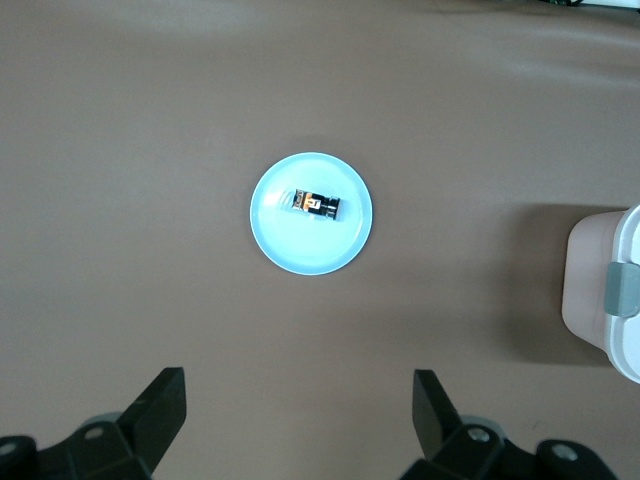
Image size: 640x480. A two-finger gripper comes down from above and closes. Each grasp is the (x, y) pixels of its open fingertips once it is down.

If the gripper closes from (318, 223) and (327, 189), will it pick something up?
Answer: Yes

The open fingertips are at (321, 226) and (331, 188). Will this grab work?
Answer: Yes

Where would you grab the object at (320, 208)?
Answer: [[311, 220], [319, 188]]

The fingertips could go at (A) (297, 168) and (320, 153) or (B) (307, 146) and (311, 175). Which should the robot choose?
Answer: B

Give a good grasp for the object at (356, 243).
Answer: [[340, 190], [363, 172]]

